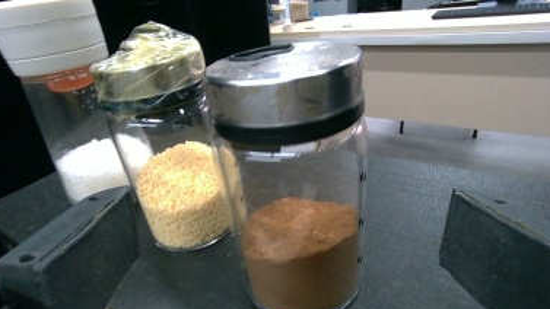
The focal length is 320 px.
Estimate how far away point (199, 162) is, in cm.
16.7
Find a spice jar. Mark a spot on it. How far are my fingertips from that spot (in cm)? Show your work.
Where the fingertips would meet: at (282, 193), depth ≈ 11.2 cm
Spice jar: at (285, 91), depth ≈ 9.0 cm
Ahead = object depth − fingertip depth = 9.0 − 11.2 = -2.2 cm
Right of the fingertips ≈ -0.1 cm
Down from the fingertips ≈ -3.0 cm
Total distance = √(ahead² + right² + down²) = √((-2.2)² + (-0.1)² + (-3.0)²) = 3.7 cm
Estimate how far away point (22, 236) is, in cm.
22.2
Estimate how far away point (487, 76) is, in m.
1.228
